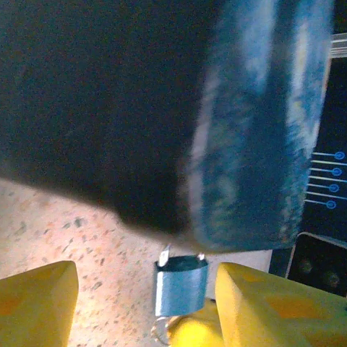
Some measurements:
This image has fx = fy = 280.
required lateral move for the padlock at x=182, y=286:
right
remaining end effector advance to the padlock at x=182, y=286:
2.0cm
